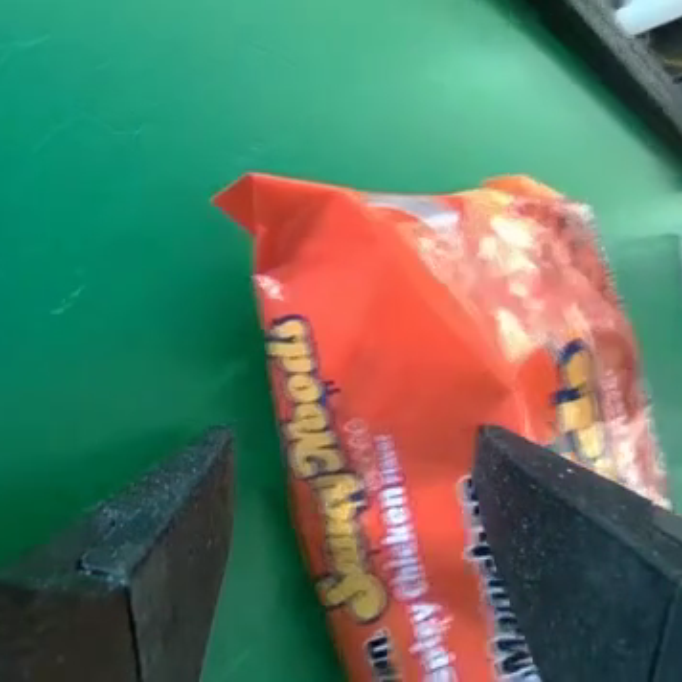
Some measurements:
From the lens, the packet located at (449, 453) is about eleven centimetres away.
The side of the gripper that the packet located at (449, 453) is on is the right.
